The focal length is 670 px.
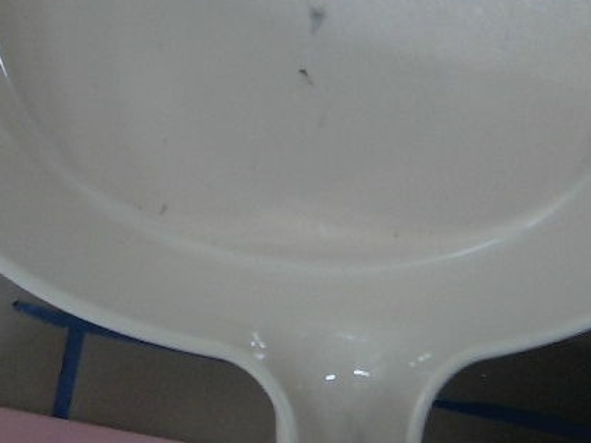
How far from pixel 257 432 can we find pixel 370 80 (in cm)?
26.5

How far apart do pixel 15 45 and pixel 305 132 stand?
3.29 inches

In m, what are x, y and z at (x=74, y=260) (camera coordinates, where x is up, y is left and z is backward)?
(-0.009, 0.053, -0.161)

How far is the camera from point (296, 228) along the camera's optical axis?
18.4 centimetres

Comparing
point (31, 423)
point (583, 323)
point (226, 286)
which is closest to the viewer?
point (583, 323)

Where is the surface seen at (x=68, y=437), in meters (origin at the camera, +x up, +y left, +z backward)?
(-0.119, 0.124, -0.365)

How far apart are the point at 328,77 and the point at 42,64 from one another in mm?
79

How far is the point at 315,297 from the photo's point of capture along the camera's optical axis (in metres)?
0.168

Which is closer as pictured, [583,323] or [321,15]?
[583,323]

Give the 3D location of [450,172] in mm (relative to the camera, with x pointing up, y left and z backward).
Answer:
(13, -42, -185)

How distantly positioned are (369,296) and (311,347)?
2.4 centimetres

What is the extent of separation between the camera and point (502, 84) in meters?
0.186

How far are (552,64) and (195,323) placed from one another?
0.120 meters

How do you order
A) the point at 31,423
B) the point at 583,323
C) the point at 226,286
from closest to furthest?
1. the point at 583,323
2. the point at 226,286
3. the point at 31,423

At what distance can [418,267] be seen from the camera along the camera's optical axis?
6.99 inches

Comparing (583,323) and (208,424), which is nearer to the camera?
(583,323)

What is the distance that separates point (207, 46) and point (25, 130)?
0.054 m

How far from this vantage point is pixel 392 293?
16.9cm

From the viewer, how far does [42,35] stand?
18.7 cm

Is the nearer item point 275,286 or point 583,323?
point 583,323

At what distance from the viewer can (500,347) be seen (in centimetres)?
14.4

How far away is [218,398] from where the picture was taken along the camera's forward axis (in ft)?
1.282

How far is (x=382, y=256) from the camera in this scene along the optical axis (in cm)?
18.1
